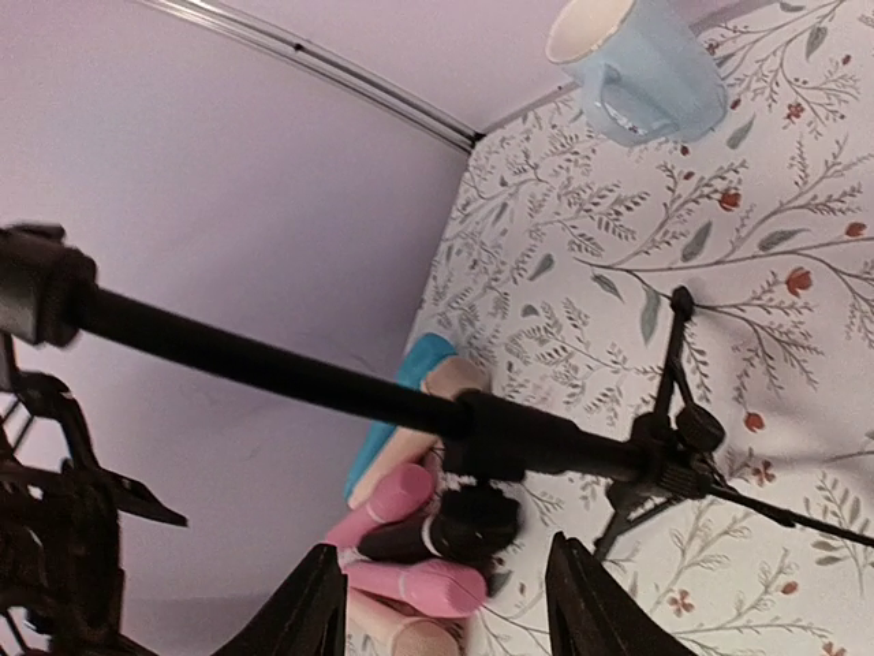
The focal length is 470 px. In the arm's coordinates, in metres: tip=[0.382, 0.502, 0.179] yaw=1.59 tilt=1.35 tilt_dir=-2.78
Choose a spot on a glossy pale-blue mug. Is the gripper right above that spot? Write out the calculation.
Glossy pale-blue mug: at (650, 82)
Spot straight below the gripper: (748, 565)
Error right in the picture ≈ 0.091 m (as if seen from straight overhead; perspective puts the point's pixel left of the landing spot)
Error up in the picture ≈ 0.225 m
Picture right, in the arm's axes = (cos(yaw), sin(yaw)) = (cos(1.59), sin(1.59)) = (-0.019, 1.000)
Picture up, in the arm's axes = (-sin(yaw), cos(yaw)) = (-1.000, -0.019)
Move = error right × picture right + error up × picture up = 0.091 × (-0.019, 1.000) + 0.225 × (-1.000, -0.019) = (-0.227, 0.087) m
Target = tip + move = (0.382, 0.502) + (-0.227, 0.087) = (0.155, 0.589) m
Distance to move = √((-0.227)² + 0.087²) = 0.243 m
Lined up (within 0.02 m)? 0.243 ≥ 0.02, so no
